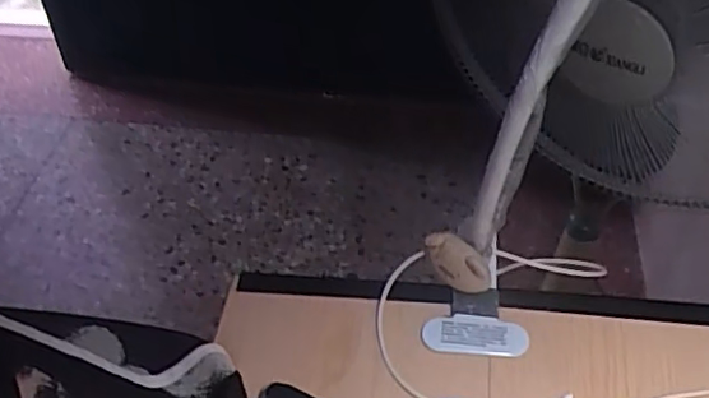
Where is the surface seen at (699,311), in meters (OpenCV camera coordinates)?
(0.248, 0.081, 0.520)

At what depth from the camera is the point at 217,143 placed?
168.7cm

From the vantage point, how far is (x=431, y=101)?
1.672 meters

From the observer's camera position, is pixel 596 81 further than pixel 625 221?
No

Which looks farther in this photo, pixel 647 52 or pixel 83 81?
pixel 83 81

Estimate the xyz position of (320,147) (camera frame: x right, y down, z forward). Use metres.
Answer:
(-0.078, -0.120, 1.674)

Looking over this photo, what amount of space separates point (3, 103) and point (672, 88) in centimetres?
168.8

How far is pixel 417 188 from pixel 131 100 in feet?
2.419

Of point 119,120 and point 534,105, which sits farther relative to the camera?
point 119,120

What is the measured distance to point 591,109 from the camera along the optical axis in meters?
0.674

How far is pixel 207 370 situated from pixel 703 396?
0.331 metres

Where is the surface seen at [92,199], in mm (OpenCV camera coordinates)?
(-582, 1, 1602)

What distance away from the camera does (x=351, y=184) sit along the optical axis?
1.616m

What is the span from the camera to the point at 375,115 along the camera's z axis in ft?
5.843

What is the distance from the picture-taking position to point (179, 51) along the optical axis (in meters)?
1.563

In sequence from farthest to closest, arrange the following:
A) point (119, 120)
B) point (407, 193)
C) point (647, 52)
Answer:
point (119, 120), point (407, 193), point (647, 52)

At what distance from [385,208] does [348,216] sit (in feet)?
0.278

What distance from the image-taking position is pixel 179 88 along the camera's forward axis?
168.8 cm

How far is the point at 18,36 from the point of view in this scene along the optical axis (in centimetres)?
205.9

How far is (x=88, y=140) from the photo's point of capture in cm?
173.6

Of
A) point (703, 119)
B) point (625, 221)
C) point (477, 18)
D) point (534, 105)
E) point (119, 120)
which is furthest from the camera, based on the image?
point (119, 120)

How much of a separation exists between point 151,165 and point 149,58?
0.801ft

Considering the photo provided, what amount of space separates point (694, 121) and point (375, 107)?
3.741 ft
